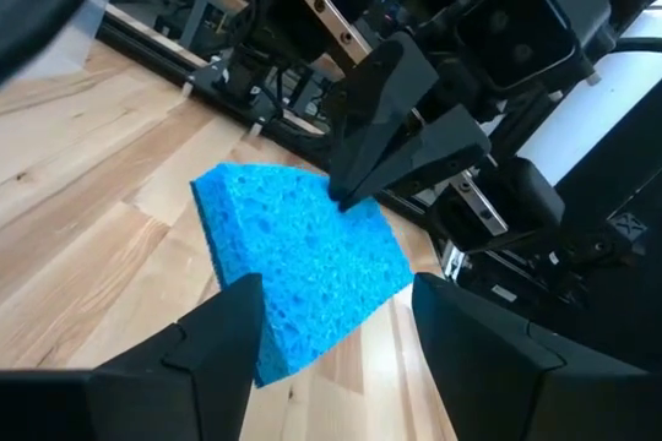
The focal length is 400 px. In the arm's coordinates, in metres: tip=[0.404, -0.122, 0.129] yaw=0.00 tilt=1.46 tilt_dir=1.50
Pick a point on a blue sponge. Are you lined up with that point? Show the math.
Blue sponge: pixel (324, 255)
Spot straight below the gripper: (308, 338)
Gap right in the image ≈ 0.000 m
Gap up in the image ≈ 0.030 m
Image right, in the arm's axes = (cos(yaw), sin(yaw)) = (cos(0.00), sin(0.00)) = (1.000, 0.000)
Image up, in the arm's axes = (-sin(yaw), cos(yaw)) = (0.000, 1.000)
Move = gap right · image right + gap up · image up = 0.000 · (1.000, 0.000) + 0.030 · (0.000, 1.000) = (0.000, 0.030) m
Goal = tip + move = (0.404, -0.122) + (0.000, 0.030) = (0.404, -0.092) m
Length of the move = √(0.000² + 0.030²) = 0.030 m
Lined up (within 0.02 m)? 0.030 ≥ 0.02, so no
